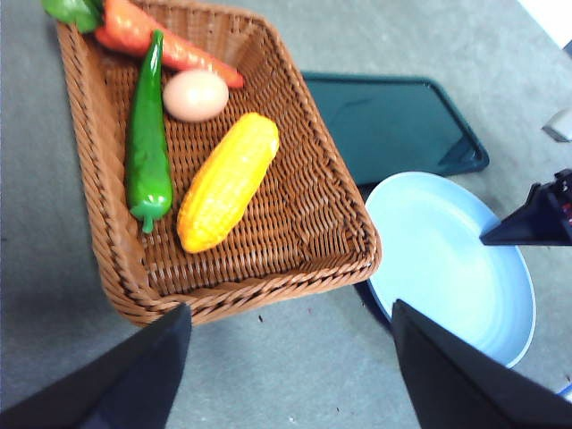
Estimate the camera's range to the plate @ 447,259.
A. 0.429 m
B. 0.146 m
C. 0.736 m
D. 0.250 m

A. 0.429 m

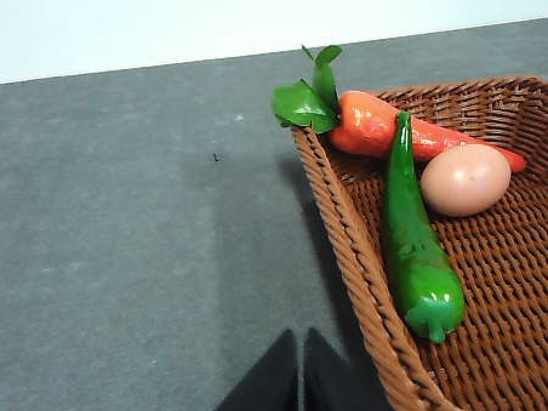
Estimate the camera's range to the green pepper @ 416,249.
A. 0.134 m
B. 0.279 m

B. 0.279 m

